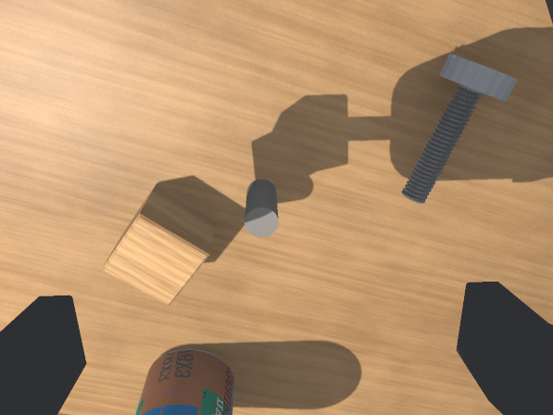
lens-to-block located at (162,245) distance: 18.5 cm
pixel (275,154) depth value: 20.5 cm
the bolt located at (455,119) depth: 18.1 cm
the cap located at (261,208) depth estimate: 18.2 cm
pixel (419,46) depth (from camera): 18.5 cm
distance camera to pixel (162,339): 25.3 cm
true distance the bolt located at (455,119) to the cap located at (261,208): 9.0 cm
